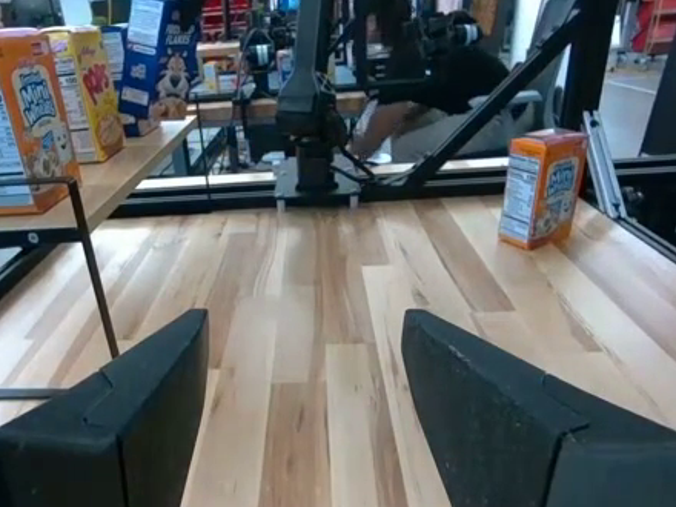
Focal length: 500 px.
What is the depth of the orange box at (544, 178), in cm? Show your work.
True size ≈ 12.9 cm
Endpoints: (535, 246), (551, 129)
Apparent size = sqrt((551 - 535)^2 + (246 - 129)^2) = 118 px
Depth = focal length * true size / apparent size = 500 * 12.9 / 118 = 54.7 cm
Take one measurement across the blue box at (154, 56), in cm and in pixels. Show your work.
True size ≈ 8.6 cm
Endpoints: (125, 54), (197, 60)
Apparent size = sqrt((197 - 125)^2 + (60 - 54)^2) = 72 px
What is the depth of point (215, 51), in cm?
218.3
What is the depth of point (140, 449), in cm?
6.5
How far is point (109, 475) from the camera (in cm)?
5.6
